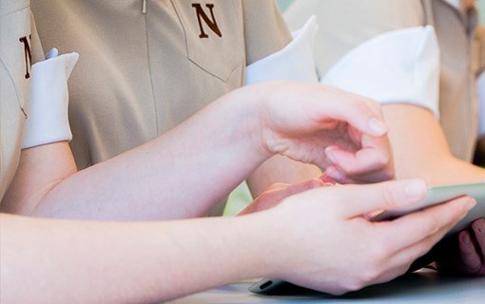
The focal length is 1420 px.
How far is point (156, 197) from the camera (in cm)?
122.2
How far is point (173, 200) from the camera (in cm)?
121.6
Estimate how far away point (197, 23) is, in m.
1.425
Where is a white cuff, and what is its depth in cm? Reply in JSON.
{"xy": [393, 68], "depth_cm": 169.1}
